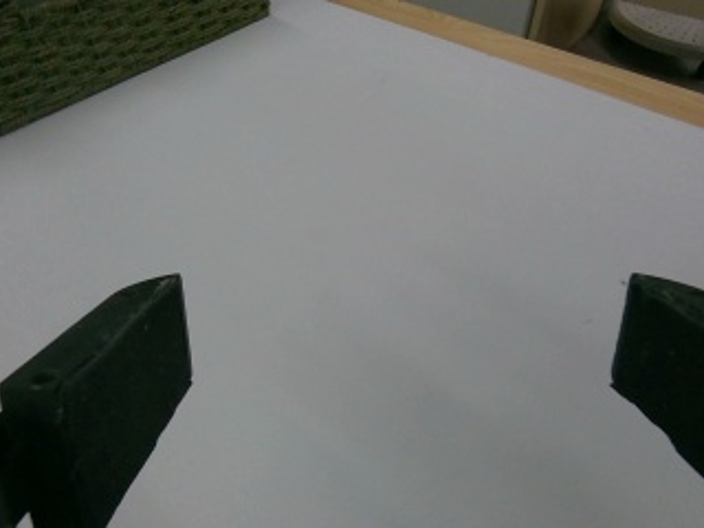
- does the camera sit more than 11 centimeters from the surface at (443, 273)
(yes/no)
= Yes
